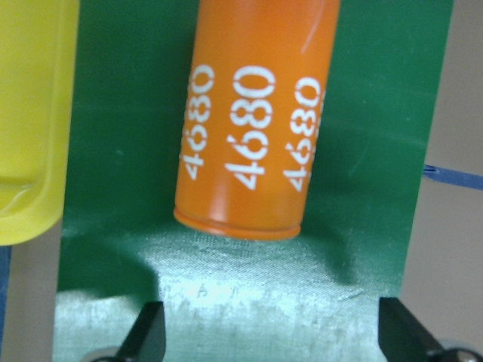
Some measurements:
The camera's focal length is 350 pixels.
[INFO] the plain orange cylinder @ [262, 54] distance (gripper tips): 4.4 in.
